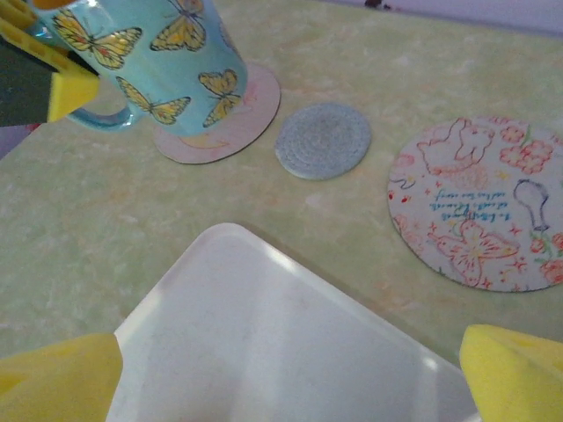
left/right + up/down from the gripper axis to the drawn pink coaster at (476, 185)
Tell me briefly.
It's 175 mm to the right and 37 mm down.

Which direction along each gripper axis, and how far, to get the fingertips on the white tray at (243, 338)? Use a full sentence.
You'd move 37 mm to the left, 149 mm down and 152 mm forward.

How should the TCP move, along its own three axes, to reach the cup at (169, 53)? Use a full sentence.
It's 69 mm to the left, 73 mm up and 149 mm forward.

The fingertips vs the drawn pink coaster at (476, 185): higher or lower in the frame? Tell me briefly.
The fingertips are lower in the frame.

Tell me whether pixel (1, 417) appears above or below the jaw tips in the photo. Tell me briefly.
Pixel (1, 417) appears below the jaw tips in the photo.

